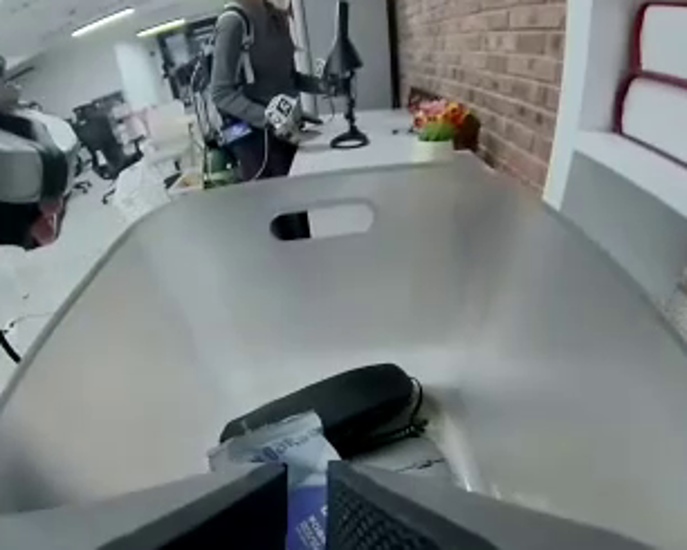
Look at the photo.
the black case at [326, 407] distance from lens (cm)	28
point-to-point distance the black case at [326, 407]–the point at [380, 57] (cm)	225
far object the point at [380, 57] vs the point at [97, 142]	point at [97, 142]
